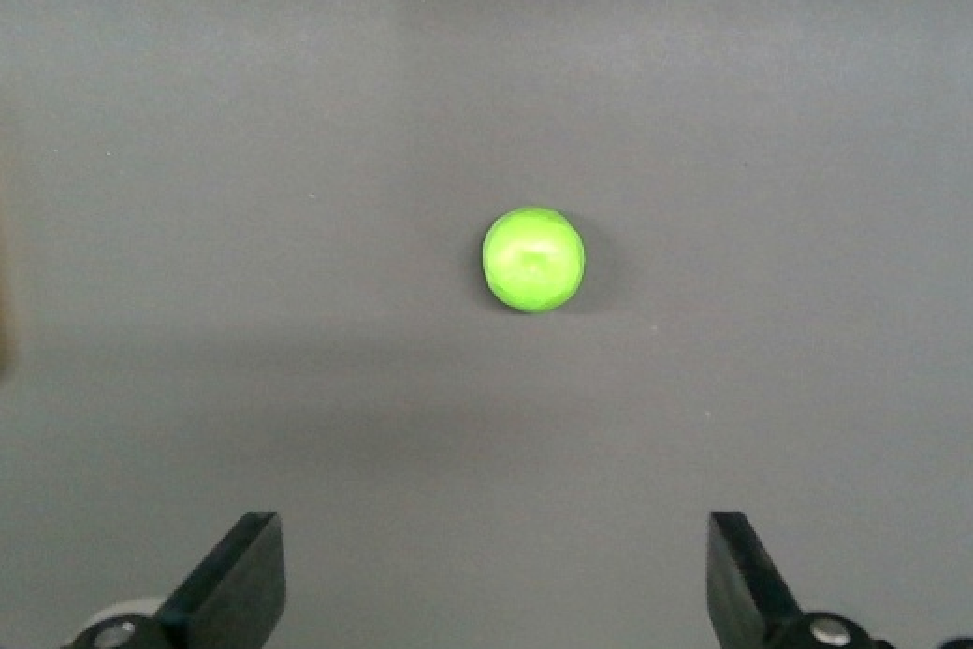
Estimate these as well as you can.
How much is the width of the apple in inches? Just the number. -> 3.0
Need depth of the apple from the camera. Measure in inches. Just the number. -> 20.2
